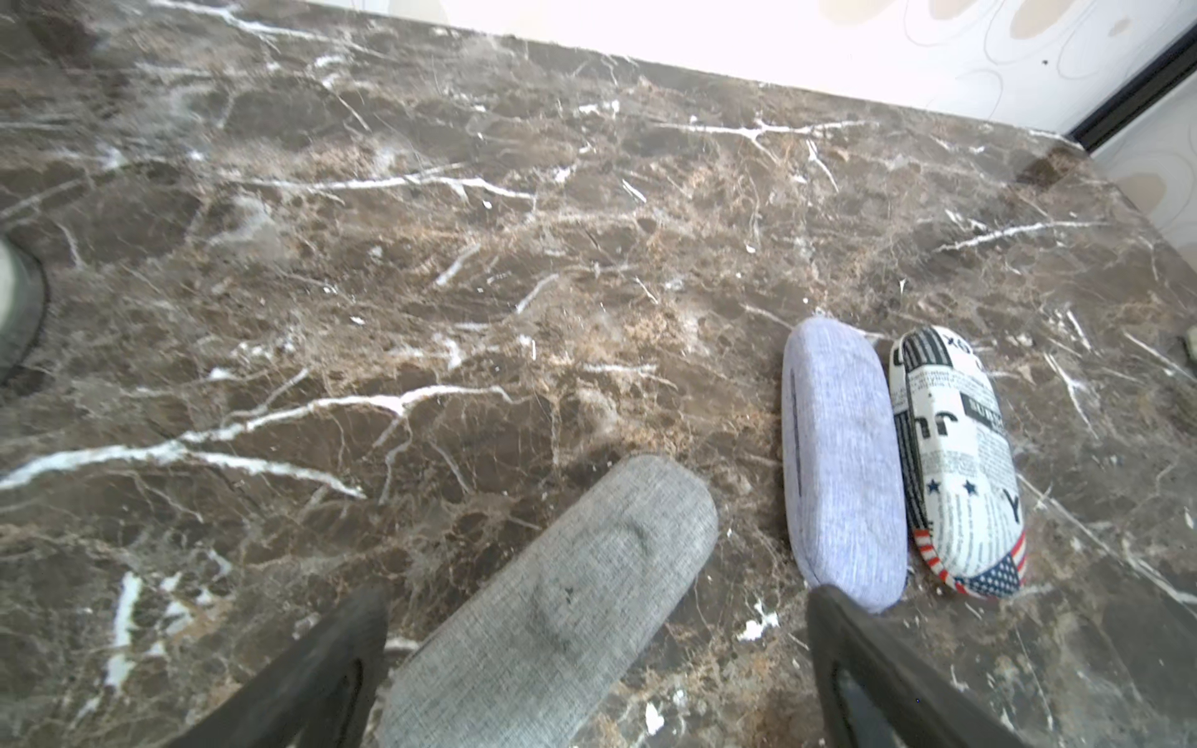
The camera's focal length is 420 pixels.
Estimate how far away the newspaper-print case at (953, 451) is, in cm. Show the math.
Physical size ≈ 15.6 cm
Edge pixels: (933, 326), (977, 596)
Size in pixels = √((977 - 933)² + (596 - 326)²) = 274 px
Depth = focal length × physical size / size in pixels = 420 × 15.6 / 274 = 23.9 cm
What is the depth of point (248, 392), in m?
0.218
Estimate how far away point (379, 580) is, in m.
0.191
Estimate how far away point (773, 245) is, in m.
0.345
